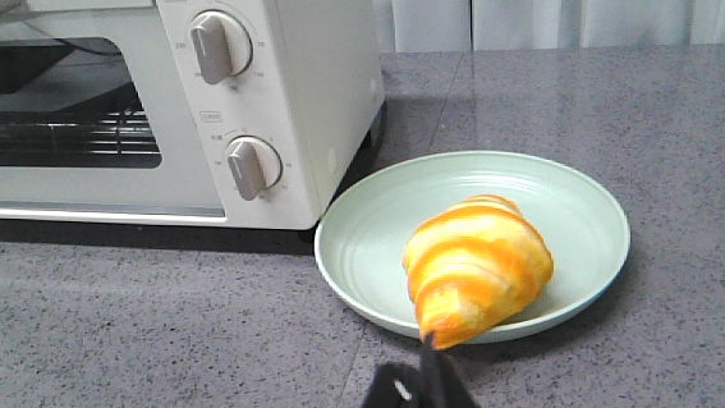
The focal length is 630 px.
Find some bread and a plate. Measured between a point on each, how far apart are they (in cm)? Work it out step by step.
Bread: at (478, 264), depth ≈ 31.6 cm
Plate: at (365, 229), depth ≈ 43.5 cm
Gap across the image ≈ 6.8 cm
Depth gap = 43.5 − 31.6 = 11.9 cm
Distance = √(gap across the image² + depth gap²) = √(6.8² + 11.9²) = 13.7 cm
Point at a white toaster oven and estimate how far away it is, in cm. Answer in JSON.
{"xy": [188, 85], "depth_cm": 36.5}
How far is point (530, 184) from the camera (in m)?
0.455
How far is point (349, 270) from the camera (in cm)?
40.4
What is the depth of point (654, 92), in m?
0.593
